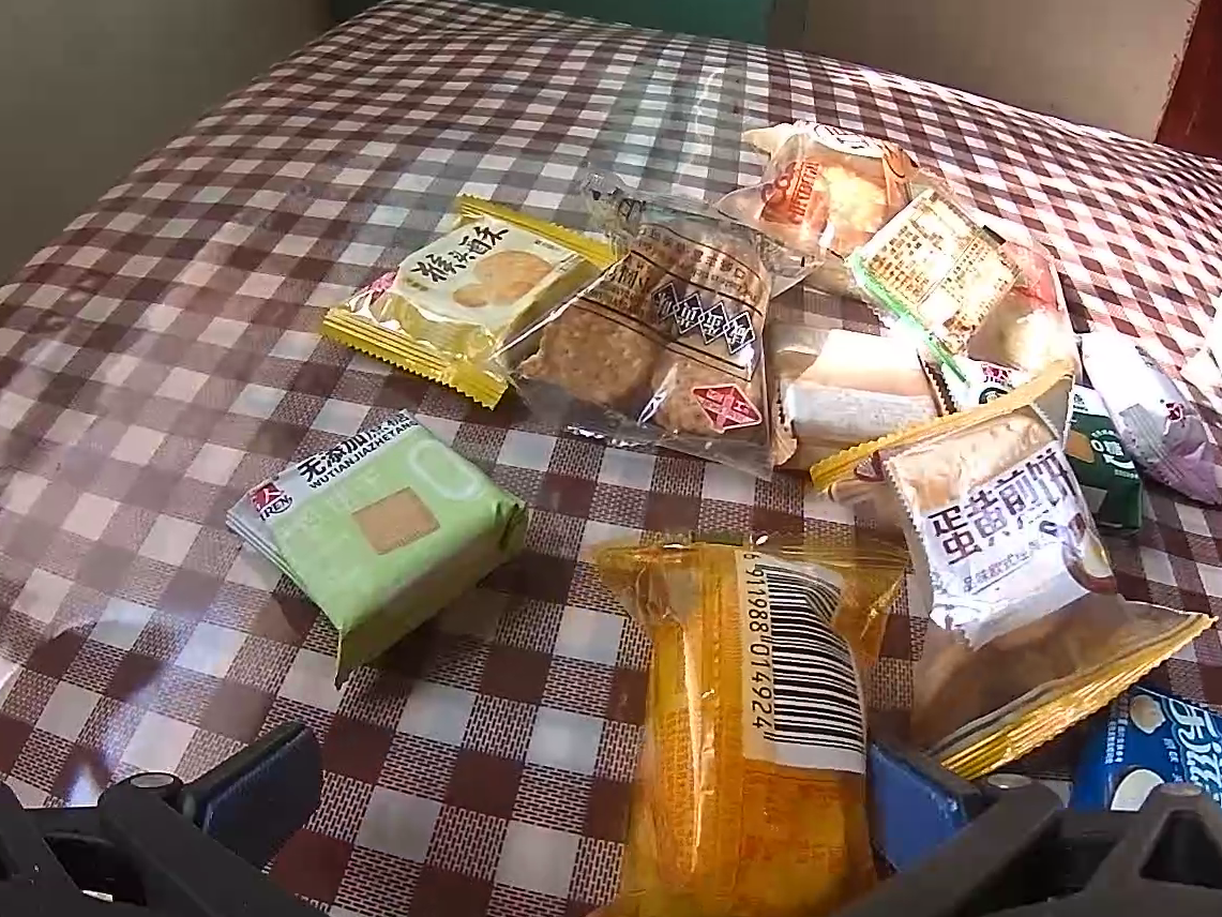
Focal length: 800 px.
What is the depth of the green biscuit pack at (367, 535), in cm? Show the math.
Physical size ≈ 4.5 cm
Edges: (300, 584), (468, 462)
Size in pixels = √((468 − 300)² + (584 − 462)²) = 208 px
Distance from the camera = focal length × physical size ÷ size in pixels = 800 × 4.5 ÷ 208 = 17.3 cm
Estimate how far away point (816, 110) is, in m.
0.408
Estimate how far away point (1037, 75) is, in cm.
124.8
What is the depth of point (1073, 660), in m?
0.128
